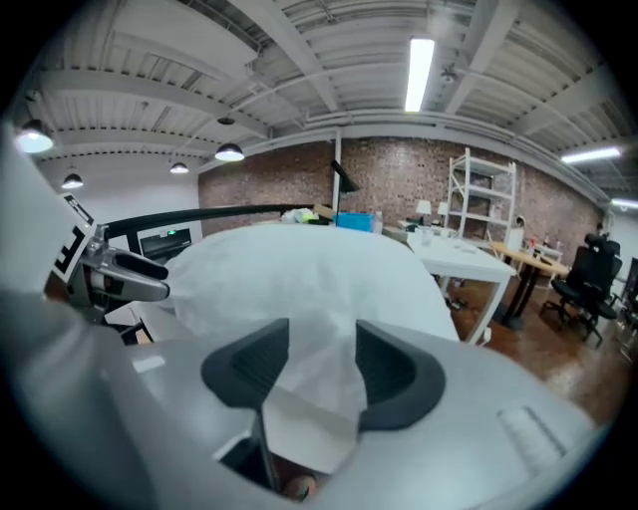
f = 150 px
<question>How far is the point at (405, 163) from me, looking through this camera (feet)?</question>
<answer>~7.6 ft</answer>
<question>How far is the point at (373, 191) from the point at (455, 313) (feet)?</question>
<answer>~7.7 ft</answer>
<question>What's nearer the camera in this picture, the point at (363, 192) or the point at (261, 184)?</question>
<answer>the point at (363, 192)</answer>
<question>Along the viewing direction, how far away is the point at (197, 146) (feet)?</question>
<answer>~10.1 ft</answer>
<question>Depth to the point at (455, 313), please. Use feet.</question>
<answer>~4.0 ft</answer>
